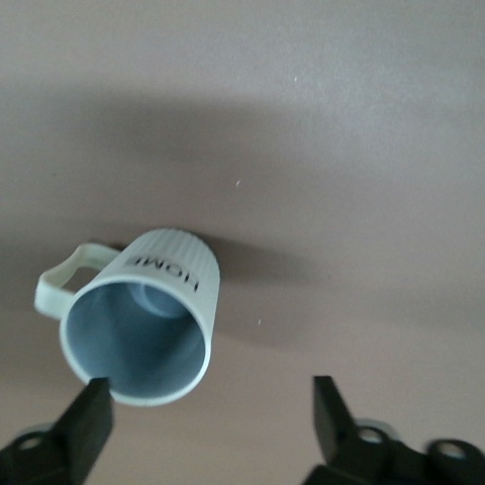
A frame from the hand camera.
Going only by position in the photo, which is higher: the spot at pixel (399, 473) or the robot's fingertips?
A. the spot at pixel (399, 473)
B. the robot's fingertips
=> B.
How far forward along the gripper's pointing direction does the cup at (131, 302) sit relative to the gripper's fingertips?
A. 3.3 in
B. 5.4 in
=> B.
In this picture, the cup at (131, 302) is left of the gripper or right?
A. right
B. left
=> B.
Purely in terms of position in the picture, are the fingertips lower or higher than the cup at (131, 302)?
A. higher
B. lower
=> B.
